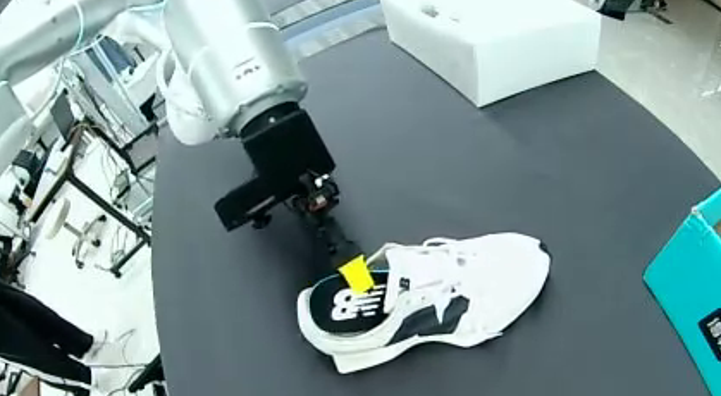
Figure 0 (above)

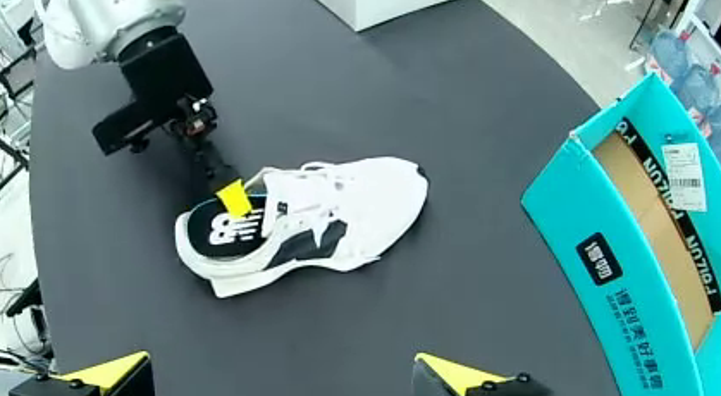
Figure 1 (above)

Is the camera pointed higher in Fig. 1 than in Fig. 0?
No.
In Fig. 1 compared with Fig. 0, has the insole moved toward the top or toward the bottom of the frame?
Toward the top.
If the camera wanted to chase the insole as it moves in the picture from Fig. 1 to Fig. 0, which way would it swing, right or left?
Right.
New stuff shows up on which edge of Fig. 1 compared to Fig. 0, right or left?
Right.
